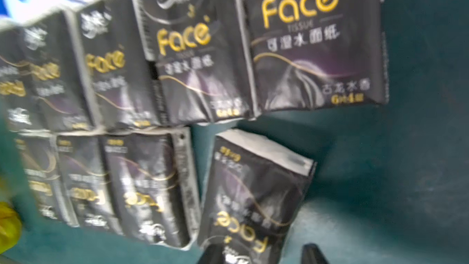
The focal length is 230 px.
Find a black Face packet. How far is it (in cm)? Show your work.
Position in the image: (259, 177)
Endpoints: (204, 193), (290, 224)
Span in the image = √((290 - 204)² + (224 - 193)²) = 91 px
Actual span ≈ 4.1 cm
Depth = focal length × actual span / span in the image = 230 × 4.1 / 91 = 10.4 cm
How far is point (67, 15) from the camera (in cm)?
12.2
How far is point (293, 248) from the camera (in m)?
0.126
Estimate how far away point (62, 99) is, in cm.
13.3
